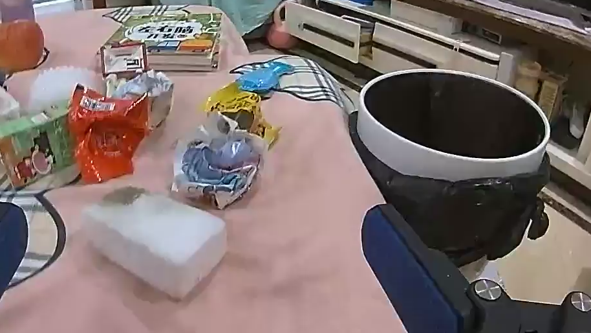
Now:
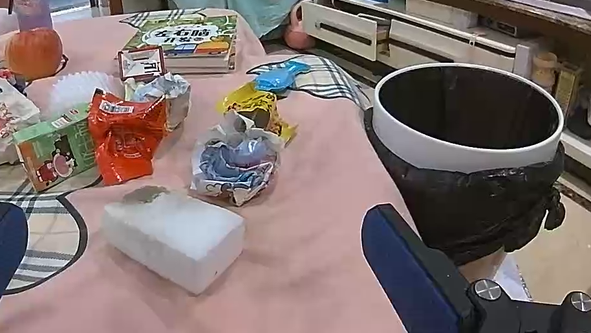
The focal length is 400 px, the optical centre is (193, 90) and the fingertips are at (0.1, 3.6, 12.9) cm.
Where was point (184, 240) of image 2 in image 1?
[166, 244]
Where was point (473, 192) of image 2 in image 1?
[459, 200]
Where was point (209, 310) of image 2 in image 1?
[192, 316]
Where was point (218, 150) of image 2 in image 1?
[200, 151]
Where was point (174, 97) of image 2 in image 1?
[157, 95]
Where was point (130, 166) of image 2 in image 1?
[111, 164]
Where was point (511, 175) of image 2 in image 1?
[497, 184]
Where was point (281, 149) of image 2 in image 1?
[265, 151]
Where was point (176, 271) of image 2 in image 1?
[158, 275]
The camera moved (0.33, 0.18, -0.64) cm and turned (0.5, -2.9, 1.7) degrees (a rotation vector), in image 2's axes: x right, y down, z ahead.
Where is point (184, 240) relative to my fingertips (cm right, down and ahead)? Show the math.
Match in image 1: (166, 244)
Lens distortion: small
Without the rotation = (166, 244) rotated by (-0.5, 2.9, -1.7) degrees = (191, 248)
Parallax in y = 248 - 240 = 8 px, too small to triangulate
Depth ≈ 20.6 cm
Right of the camera ≈ -0.5 cm
Down from the camera ≈ 8.1 cm
Offset = (right, down, depth) - fingertips = (-0.5, 8.1, 20.6) - (0.1, 3.6, 12.9) = (-0.6, 4.5, 7.7) cm
Between the fingers? no
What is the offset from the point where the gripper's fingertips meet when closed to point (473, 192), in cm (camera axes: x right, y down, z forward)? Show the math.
Match in image 1: (459, 200)
Lens distortion: too large to triangulate
Depth ≈ 23.0 cm
Right of the camera ≈ 20.3 cm
Down from the camera ≈ 7.3 cm
Offset = (right, down, depth) - fingertips = (20.3, 7.3, 23.0) - (0.1, 3.6, 12.9) = (20.2, 3.7, 10.1) cm
Between the fingers? no
